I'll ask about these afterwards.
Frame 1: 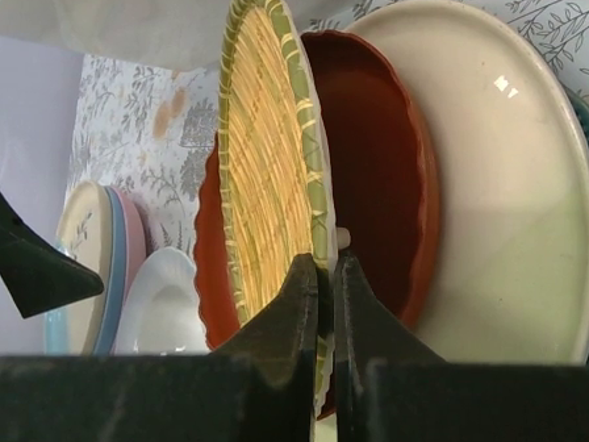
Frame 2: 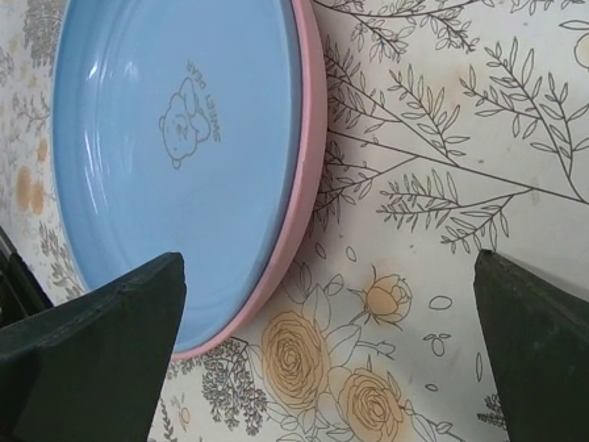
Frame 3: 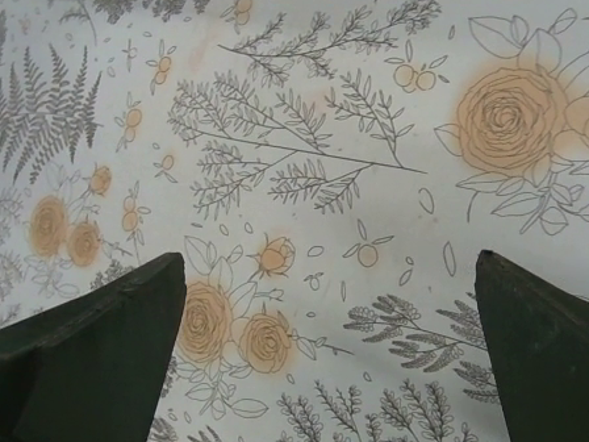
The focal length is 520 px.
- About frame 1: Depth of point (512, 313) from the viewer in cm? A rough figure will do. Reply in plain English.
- The depth of point (512, 313) is 16 cm.
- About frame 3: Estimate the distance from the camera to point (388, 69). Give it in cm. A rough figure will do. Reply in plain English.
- The photo places point (388, 69) at a depth of 22 cm.
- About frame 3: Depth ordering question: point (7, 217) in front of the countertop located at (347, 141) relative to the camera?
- No.
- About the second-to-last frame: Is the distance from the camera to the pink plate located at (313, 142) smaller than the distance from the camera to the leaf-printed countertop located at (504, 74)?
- No.
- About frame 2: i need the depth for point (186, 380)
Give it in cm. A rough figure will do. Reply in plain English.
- The distance between the camera and point (186, 380) comes out to 27 cm.
